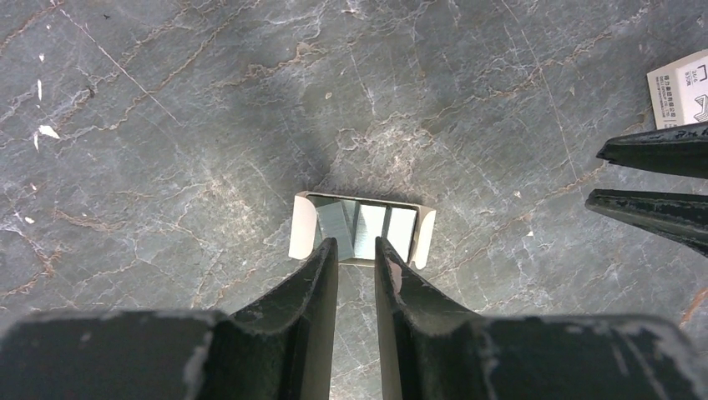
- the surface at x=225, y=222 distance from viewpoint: 17cm.
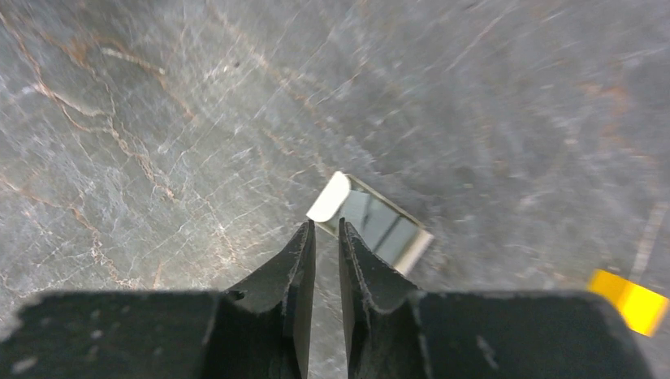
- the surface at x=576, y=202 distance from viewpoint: 22cm.
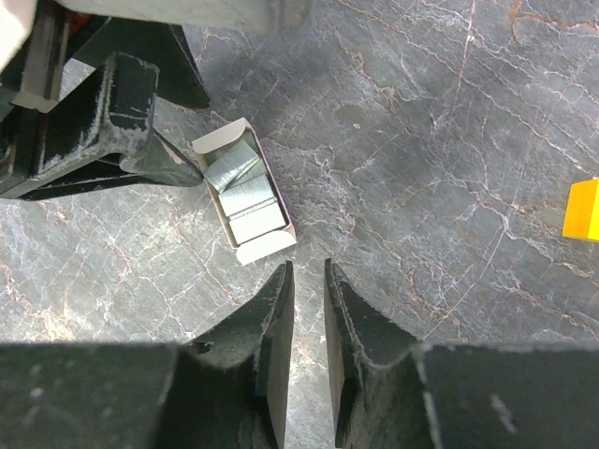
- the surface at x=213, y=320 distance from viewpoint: 22cm.
